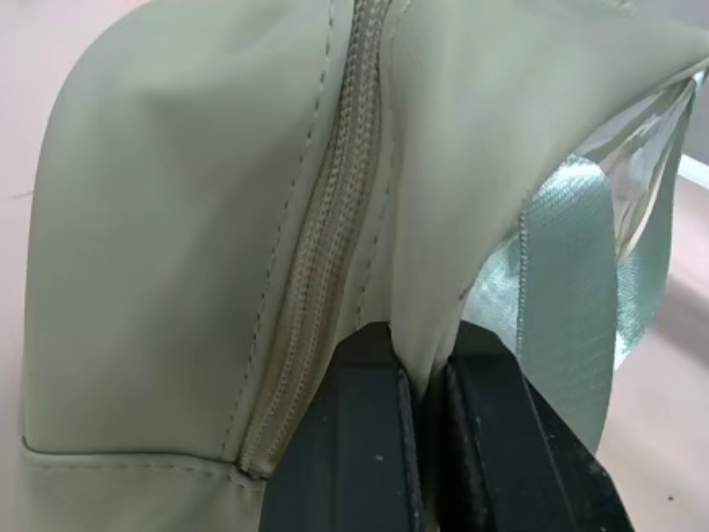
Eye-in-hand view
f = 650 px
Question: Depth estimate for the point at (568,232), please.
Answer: It's 0.113 m away.

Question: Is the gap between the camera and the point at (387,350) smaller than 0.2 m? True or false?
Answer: True

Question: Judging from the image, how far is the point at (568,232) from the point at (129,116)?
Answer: roughly 0.076 m

